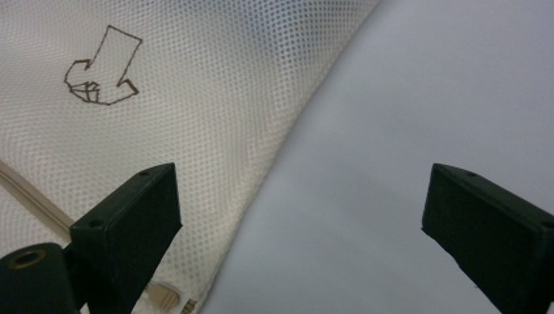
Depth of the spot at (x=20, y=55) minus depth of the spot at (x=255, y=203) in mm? approximately 36 mm
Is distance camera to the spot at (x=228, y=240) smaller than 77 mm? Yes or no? no
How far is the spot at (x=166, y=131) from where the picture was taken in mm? approximately 197 mm
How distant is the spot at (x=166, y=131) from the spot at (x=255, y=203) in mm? approximately 80 mm
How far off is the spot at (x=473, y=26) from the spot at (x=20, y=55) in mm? approximately 358 mm
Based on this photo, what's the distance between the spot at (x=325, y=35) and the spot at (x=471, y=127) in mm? approximately 120 mm
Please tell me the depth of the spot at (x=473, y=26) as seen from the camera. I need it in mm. approximately 224 mm
